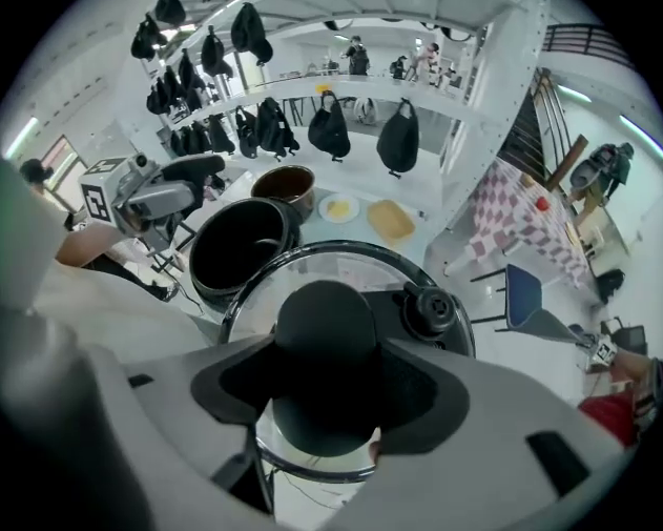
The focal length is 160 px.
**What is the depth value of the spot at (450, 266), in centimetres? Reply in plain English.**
Around 104.6 cm.

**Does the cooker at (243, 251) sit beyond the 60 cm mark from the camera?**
Nope.

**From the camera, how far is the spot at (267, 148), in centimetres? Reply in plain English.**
Approximately 59.7 cm.

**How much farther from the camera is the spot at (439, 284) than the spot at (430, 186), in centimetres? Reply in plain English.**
41.4 cm, approximately.

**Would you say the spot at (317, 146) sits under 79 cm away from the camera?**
Yep.

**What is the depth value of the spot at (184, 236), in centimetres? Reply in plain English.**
I'd estimate 144.1 cm.

